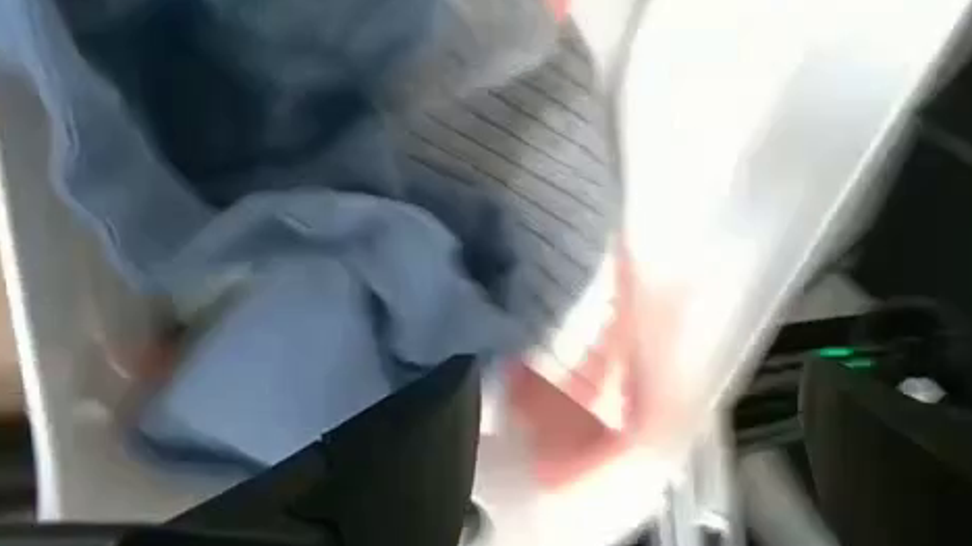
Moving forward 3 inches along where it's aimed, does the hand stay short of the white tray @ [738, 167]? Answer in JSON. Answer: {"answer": false}
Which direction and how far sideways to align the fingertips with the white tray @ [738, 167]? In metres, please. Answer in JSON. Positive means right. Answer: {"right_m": 0.025}
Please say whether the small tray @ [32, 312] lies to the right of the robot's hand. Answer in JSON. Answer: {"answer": false}
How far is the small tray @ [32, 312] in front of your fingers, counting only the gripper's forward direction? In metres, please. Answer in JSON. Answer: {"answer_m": 0.006}
